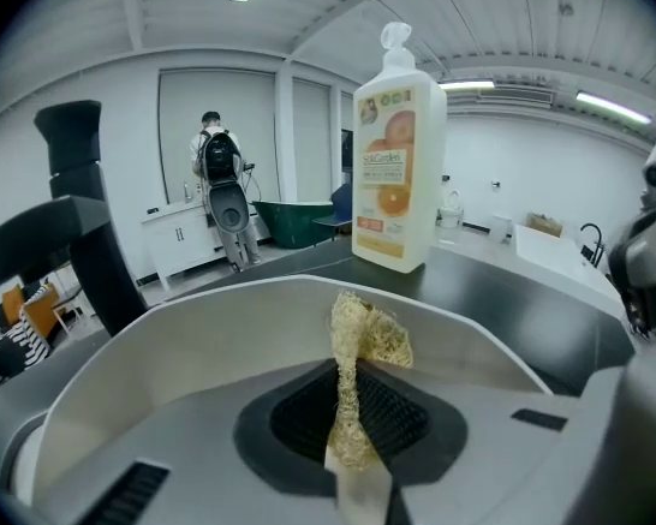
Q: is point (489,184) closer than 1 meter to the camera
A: nope
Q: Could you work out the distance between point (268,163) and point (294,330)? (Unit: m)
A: approximately 3.07 meters
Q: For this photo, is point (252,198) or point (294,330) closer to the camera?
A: point (294,330)
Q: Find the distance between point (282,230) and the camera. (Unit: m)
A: approximately 2.42 meters
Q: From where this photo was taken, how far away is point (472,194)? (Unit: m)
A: approximately 2.84 meters
